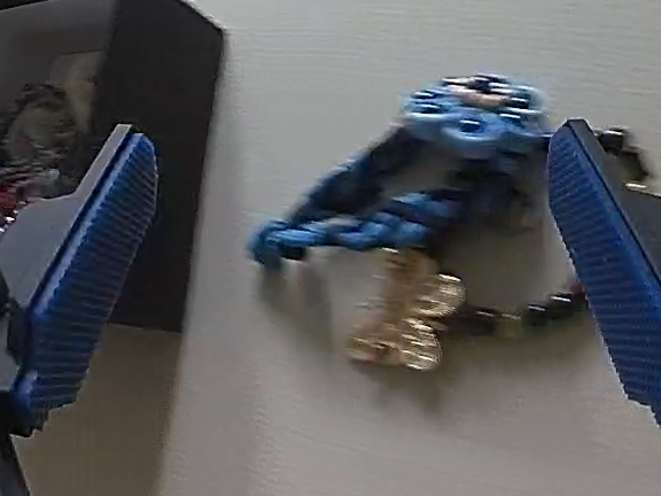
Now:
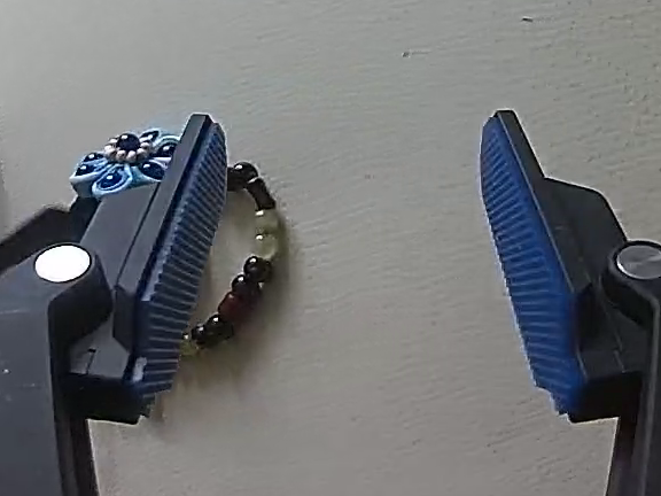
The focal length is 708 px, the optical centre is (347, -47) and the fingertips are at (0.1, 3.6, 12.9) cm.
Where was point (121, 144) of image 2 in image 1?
[471, 85]
